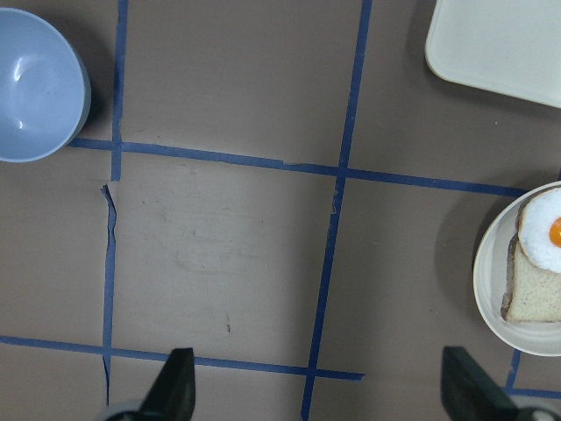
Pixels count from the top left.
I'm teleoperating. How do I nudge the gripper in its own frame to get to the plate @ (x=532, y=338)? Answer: 268 mm to the right, 119 mm down and 290 mm forward
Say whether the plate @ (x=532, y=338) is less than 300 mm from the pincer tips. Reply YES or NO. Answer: NO
